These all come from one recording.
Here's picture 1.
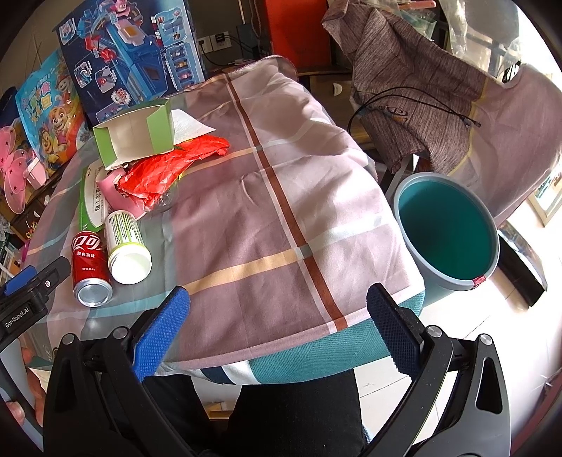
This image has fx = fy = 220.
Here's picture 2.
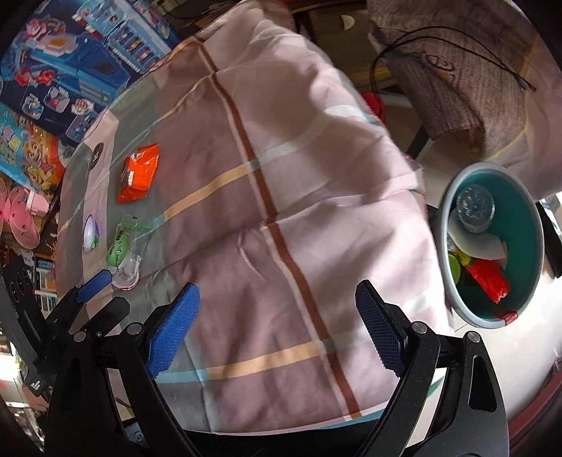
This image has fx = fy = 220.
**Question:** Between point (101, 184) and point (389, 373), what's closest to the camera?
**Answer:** Point (389, 373).

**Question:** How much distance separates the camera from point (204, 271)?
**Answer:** Around 212 mm.

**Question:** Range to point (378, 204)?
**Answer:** Around 154 mm.

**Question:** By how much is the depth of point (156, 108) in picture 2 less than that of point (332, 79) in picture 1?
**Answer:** 235 mm.

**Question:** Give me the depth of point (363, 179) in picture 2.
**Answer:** Around 171 mm.

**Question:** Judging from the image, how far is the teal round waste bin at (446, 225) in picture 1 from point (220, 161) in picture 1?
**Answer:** Around 483 mm.

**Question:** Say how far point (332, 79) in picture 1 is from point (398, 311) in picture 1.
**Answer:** Around 729 mm.

